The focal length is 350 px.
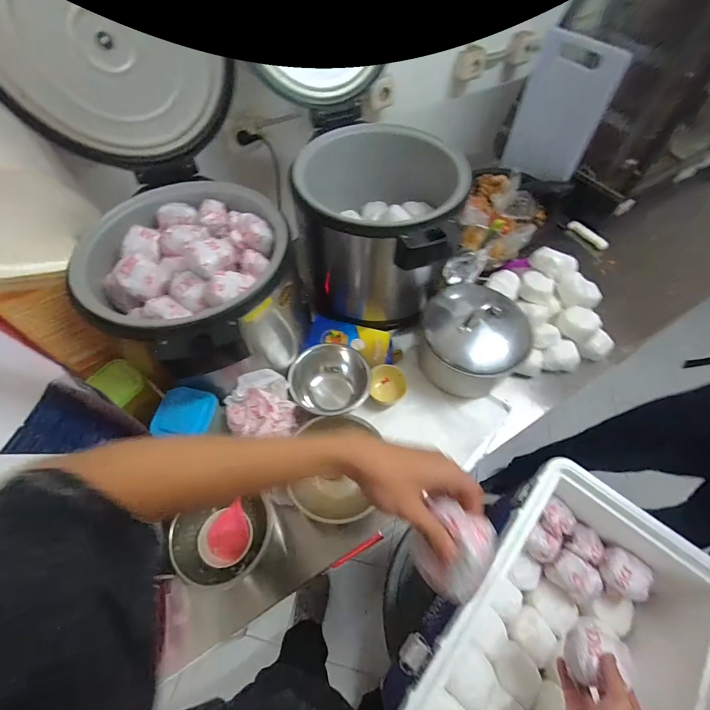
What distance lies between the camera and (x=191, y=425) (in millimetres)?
623

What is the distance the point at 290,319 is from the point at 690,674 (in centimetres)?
90.6

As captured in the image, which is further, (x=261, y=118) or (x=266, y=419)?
(x=261, y=118)

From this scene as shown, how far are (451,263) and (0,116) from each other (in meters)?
0.833

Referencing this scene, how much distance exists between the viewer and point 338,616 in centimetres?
121.0

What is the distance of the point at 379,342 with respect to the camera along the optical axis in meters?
0.829

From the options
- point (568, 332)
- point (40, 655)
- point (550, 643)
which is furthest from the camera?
point (568, 332)

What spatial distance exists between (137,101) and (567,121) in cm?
104.2

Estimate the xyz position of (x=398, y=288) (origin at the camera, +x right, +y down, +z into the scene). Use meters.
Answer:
(0.101, -0.156, 0.826)

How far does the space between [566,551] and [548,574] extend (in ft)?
0.182

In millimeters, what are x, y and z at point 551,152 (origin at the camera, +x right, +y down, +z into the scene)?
(577, -593, 1037)

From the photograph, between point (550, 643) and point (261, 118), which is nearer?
point (550, 643)

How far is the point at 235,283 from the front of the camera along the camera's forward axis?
0.593m

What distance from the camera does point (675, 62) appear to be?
2.492ft

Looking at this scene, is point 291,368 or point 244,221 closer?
point 244,221

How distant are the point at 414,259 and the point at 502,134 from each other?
0.889m

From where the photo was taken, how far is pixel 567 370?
813 millimetres

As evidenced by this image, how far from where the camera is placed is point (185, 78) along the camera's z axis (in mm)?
587

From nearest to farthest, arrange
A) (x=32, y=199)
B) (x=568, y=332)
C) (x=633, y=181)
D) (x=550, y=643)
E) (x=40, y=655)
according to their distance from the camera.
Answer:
(x=40, y=655) → (x=550, y=643) → (x=32, y=199) → (x=568, y=332) → (x=633, y=181)

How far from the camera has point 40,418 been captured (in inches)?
17.71

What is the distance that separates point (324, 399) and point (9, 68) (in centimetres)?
73.0

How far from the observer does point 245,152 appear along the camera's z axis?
957 millimetres

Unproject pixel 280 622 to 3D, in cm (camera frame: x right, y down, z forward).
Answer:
(-25.3, 90.6, 119.5)
